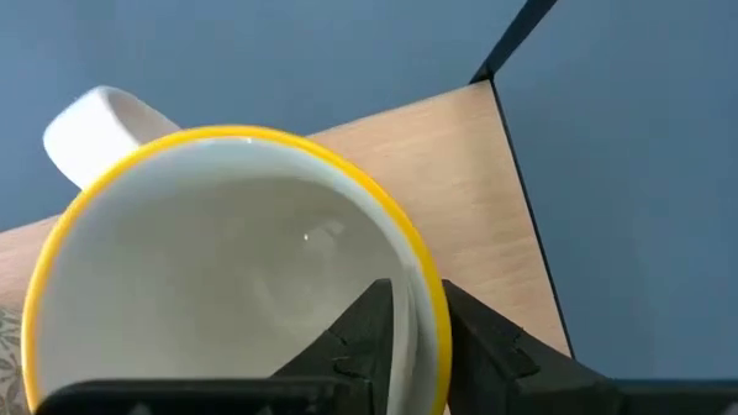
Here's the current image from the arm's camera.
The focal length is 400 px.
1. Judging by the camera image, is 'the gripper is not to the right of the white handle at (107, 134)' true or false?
False
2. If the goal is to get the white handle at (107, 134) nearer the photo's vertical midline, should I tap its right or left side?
Left
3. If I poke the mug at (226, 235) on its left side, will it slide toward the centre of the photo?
Yes
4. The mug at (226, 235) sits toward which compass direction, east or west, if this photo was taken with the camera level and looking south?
East
